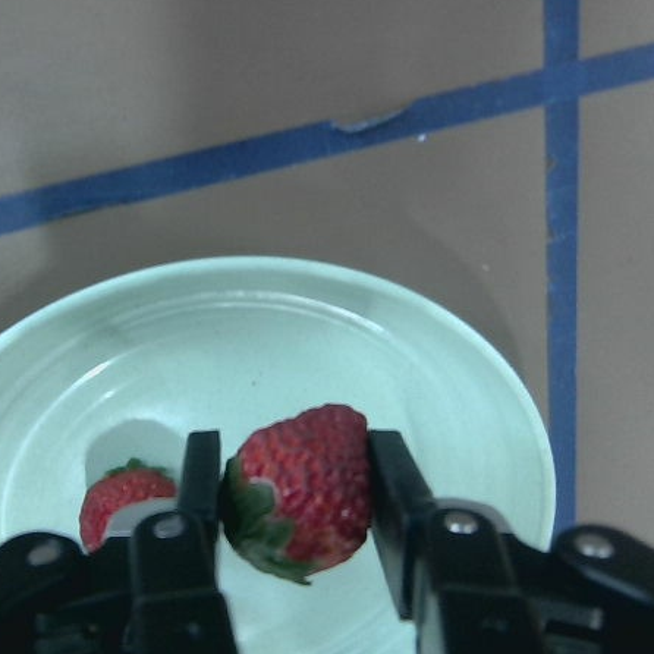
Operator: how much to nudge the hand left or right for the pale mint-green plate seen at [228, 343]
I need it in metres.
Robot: left 0.018
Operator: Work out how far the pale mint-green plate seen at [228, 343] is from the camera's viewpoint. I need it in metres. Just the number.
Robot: 0.188
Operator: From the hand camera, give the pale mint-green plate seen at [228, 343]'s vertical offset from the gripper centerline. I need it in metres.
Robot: up 0.021
